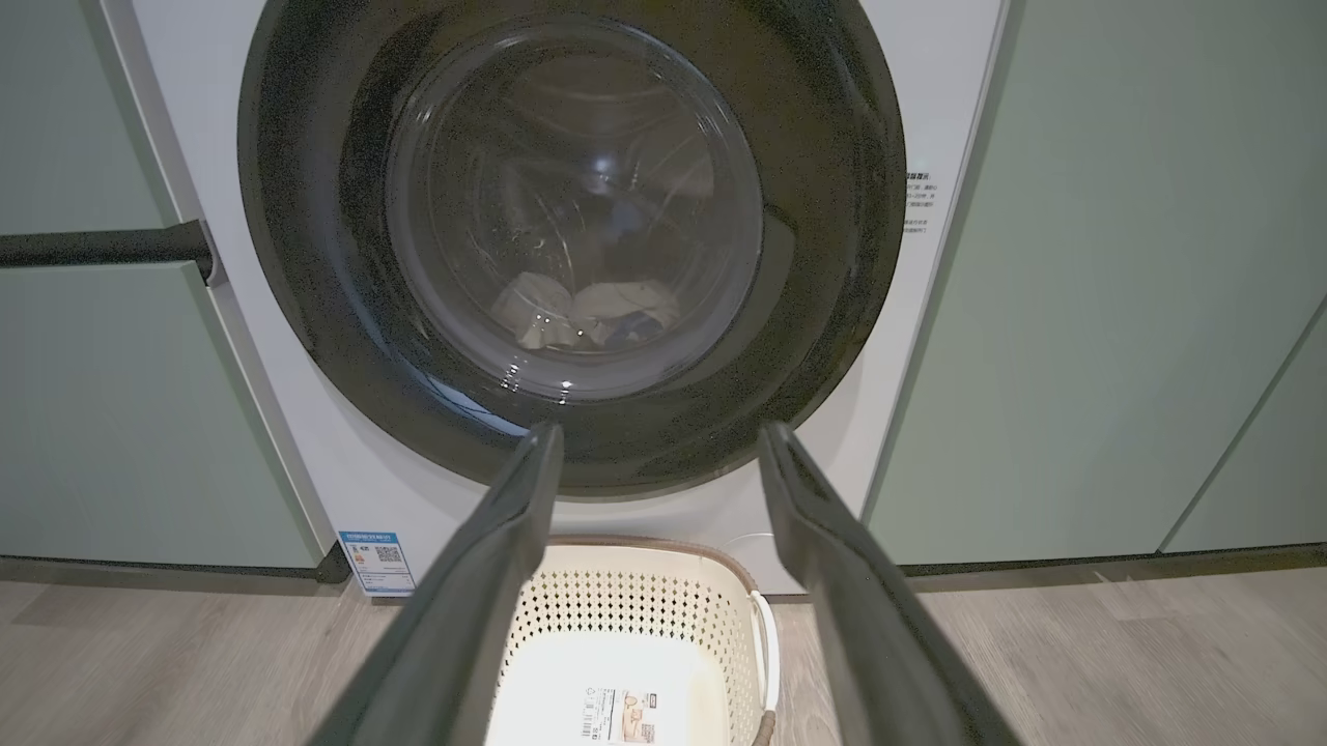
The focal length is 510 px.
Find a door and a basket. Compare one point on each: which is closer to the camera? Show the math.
Door: pixel (310, 259), depth ≈ 37.7 cm
Basket: pixel (633, 622), depth ≈ 60.2 cm
Comparison: 37.7 < 60.2
Closer: door
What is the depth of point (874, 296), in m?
0.380
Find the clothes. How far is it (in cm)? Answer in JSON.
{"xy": [585, 310], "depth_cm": 46.5}
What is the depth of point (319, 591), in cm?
68.6
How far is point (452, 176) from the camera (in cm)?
40.2
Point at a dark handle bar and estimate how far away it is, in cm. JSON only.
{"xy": [104, 247], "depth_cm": 40.1}
